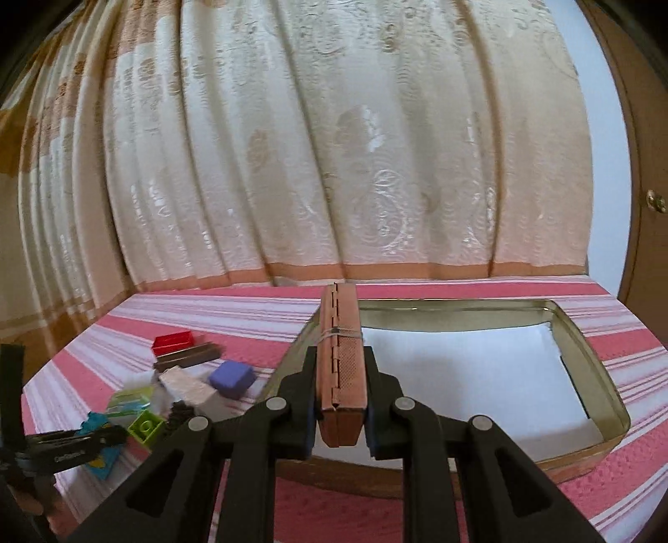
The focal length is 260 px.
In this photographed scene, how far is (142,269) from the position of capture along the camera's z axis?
563 mm

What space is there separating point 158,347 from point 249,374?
0.541ft

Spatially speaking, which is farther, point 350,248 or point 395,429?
point 350,248

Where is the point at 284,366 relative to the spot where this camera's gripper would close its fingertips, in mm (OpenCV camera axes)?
(-46, 30, 81)

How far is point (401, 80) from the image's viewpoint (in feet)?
1.051

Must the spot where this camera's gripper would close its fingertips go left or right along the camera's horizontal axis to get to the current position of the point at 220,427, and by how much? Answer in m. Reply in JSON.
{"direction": "left", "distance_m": 0.038}

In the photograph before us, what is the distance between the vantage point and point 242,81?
1.138 feet

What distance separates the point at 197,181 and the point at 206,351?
33.1 cm

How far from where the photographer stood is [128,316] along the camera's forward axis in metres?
0.456

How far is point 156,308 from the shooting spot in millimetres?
480

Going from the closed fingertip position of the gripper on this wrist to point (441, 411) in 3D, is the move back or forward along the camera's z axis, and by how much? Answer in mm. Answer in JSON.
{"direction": "forward", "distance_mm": 59}

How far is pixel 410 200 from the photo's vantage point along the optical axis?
0.381 meters

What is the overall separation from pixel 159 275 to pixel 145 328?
0.708 ft

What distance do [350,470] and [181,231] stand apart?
0.555 metres

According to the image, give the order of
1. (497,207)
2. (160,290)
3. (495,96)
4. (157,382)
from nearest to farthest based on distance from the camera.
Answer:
(157,382)
(495,96)
(497,207)
(160,290)

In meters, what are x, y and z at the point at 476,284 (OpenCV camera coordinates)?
(0.243, -0.007, 0.402)

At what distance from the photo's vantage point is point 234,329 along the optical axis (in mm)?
367

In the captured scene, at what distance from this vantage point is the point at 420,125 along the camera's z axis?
337 mm

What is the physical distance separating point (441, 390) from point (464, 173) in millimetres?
324

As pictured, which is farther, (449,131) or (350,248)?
(350,248)

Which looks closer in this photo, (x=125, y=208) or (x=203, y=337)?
(x=203, y=337)

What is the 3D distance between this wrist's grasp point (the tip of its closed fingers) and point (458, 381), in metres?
0.153

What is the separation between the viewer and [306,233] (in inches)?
17.31

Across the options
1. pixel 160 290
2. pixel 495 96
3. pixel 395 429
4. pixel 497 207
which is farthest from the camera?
pixel 160 290

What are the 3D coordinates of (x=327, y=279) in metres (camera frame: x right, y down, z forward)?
(-0.018, -0.017, 0.477)

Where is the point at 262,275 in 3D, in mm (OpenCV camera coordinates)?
(-149, -27, 498)

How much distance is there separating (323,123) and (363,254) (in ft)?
0.788
